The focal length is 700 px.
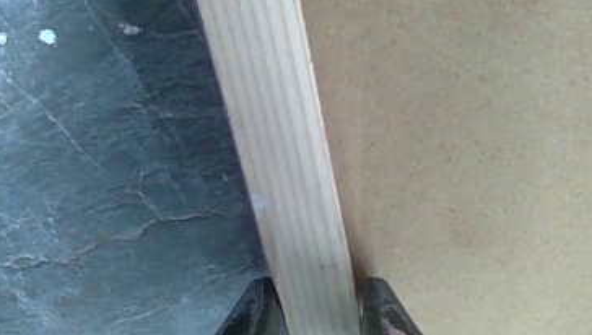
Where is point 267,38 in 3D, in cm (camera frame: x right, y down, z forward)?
(-0.5, -2.1, 11.9)

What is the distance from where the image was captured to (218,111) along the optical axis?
135 millimetres

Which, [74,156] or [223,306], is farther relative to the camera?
[223,306]

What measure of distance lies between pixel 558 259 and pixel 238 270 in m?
0.08

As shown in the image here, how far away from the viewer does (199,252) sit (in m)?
0.15

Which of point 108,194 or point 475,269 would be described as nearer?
point 108,194

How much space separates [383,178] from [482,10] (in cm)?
3.8

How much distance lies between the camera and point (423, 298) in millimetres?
161

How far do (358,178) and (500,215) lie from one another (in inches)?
1.40

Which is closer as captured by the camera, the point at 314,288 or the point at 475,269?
the point at 314,288

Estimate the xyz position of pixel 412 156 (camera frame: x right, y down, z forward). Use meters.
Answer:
(0.024, -0.002, 0.144)

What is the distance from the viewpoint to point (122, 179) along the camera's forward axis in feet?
0.45

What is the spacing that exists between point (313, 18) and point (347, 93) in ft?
0.05

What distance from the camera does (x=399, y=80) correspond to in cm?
13.6

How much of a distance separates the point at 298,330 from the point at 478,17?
6.8 centimetres

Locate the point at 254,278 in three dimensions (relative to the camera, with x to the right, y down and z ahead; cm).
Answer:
(-0.8, 2.3, 14.5)

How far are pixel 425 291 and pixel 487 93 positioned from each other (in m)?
0.05

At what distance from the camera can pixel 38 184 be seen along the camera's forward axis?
13.4 cm

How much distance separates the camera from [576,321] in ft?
0.57

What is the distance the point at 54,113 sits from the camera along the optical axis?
12.9 centimetres

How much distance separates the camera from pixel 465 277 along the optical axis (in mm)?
161
